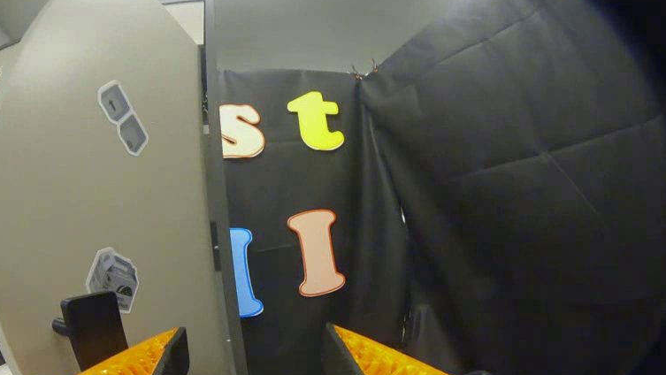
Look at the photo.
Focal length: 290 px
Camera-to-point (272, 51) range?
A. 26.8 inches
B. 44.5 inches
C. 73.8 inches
B
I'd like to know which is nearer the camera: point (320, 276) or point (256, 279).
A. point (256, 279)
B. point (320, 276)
A
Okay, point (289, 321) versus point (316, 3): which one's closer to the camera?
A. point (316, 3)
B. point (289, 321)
B
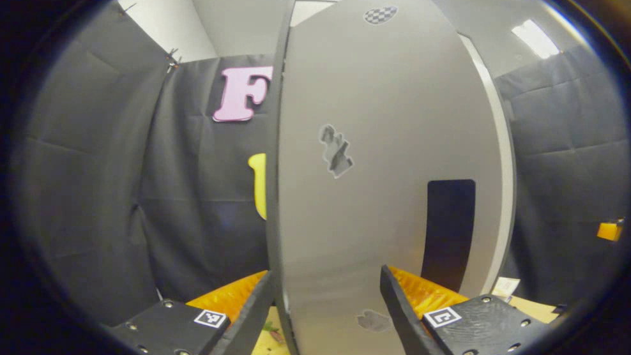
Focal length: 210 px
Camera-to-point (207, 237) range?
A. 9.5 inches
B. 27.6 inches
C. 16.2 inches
B
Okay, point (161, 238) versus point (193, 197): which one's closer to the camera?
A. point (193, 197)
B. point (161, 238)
B
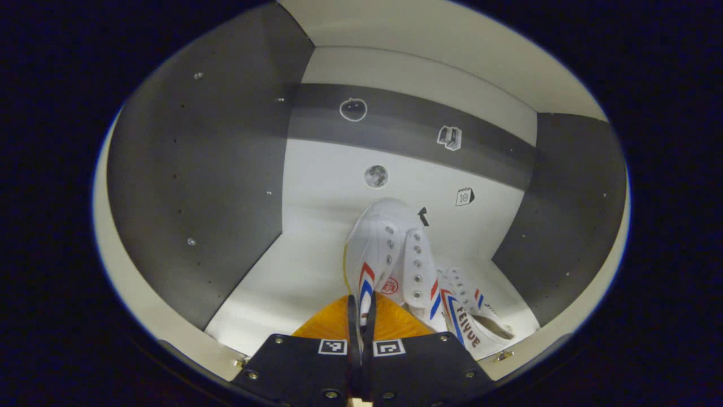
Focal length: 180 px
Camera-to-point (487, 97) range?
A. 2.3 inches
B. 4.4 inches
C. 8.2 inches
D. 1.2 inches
C
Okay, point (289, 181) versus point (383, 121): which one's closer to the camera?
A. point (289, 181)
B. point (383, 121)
B
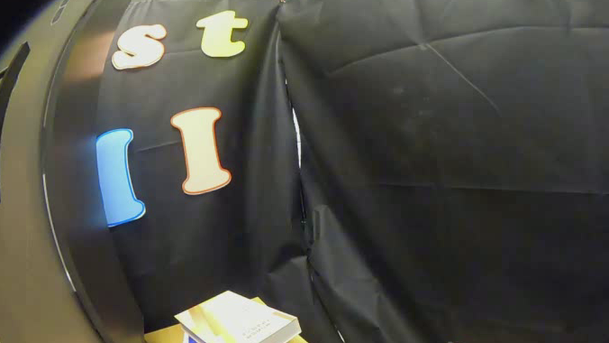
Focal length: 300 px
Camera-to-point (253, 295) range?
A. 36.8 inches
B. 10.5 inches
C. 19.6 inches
A
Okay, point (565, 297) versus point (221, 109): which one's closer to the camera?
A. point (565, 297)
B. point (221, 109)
A
